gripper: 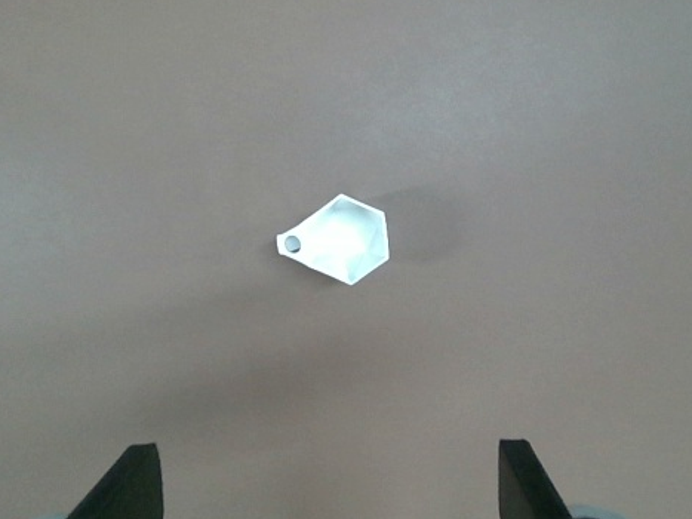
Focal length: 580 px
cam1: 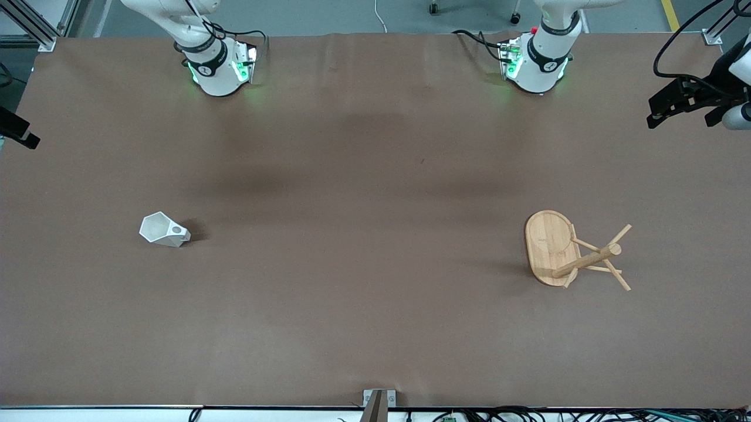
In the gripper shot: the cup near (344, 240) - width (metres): 0.095
